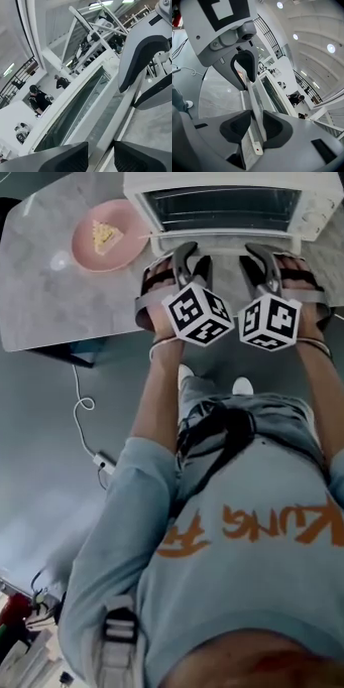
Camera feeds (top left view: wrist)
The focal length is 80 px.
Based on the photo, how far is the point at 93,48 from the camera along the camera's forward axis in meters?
1.190

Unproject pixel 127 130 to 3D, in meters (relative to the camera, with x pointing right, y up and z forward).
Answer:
(0.156, -0.170, 0.271)

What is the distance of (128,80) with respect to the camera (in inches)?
4.21

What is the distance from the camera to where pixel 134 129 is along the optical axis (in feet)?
0.829

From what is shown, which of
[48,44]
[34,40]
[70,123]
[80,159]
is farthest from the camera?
[48,44]

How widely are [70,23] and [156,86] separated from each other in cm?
369.2

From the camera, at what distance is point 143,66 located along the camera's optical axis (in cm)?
11.1

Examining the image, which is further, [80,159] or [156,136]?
[156,136]

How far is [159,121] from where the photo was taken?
195 millimetres

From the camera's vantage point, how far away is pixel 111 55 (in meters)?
0.296

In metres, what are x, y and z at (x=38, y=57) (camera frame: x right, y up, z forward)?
(-1.929, 1.162, 3.359)

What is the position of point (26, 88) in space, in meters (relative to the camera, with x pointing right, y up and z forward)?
(-3.113, -0.038, 4.223)

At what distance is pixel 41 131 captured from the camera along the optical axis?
17.0cm

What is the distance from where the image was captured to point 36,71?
4564 mm

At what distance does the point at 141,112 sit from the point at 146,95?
0.829ft

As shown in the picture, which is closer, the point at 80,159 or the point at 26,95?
the point at 80,159

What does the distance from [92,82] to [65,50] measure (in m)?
1.782

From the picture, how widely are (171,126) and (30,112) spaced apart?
3.878m

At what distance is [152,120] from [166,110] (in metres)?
0.062

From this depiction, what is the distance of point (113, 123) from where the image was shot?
3.64 inches

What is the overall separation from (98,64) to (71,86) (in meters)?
0.112

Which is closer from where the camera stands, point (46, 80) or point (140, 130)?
point (140, 130)

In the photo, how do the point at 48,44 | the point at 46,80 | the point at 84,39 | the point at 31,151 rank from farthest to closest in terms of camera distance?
the point at 46,80 > the point at 48,44 > the point at 84,39 > the point at 31,151
